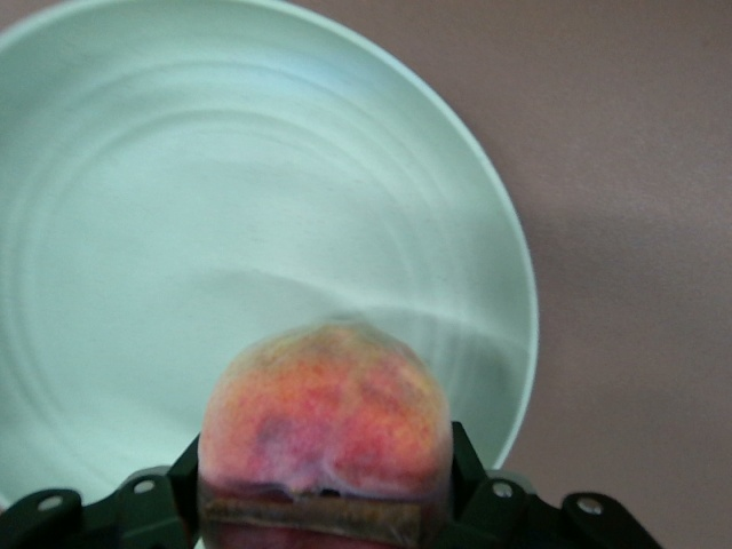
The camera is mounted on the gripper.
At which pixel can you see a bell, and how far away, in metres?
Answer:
I can't find the bell in this picture.
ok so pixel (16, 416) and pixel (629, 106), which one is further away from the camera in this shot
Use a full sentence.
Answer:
Checking pixel (16, 416) against pixel (629, 106), the farther from the camera turns out to be pixel (16, 416).
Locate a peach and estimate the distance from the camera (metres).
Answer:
(326, 400), 0.114 m
